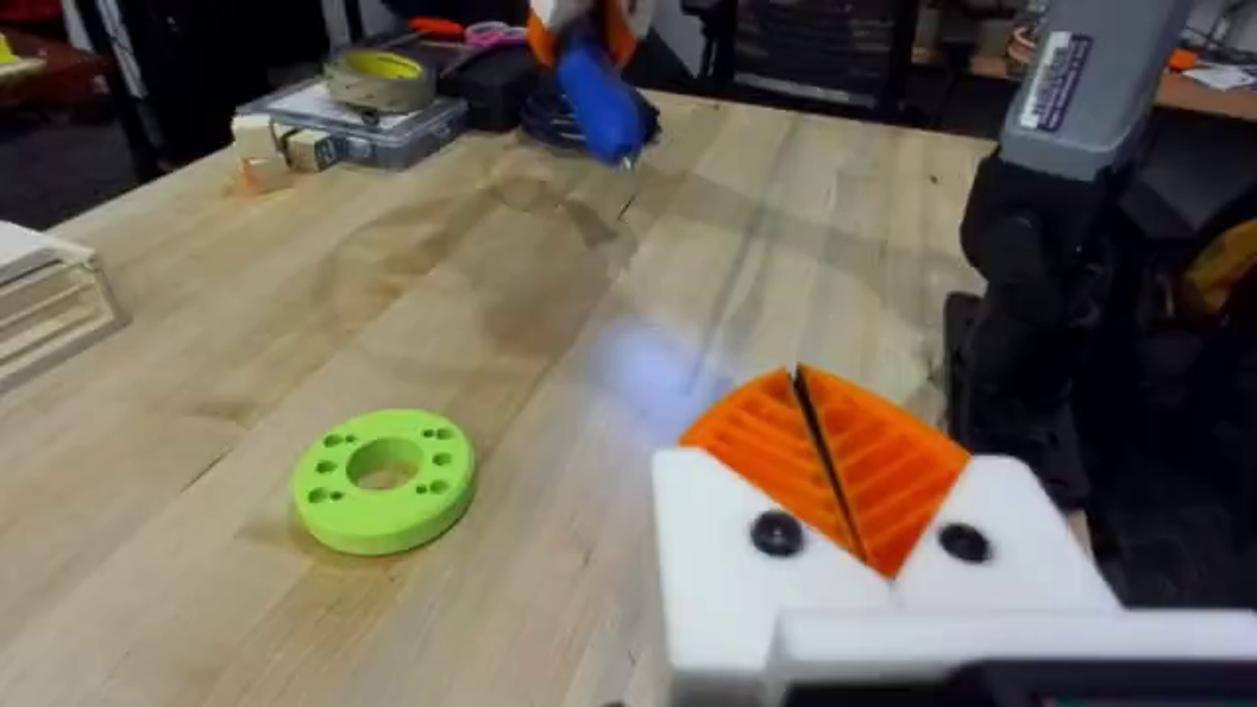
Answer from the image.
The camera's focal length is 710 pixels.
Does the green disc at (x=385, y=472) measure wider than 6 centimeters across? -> Yes
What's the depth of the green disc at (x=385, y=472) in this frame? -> Roughly 38.2 centimeters
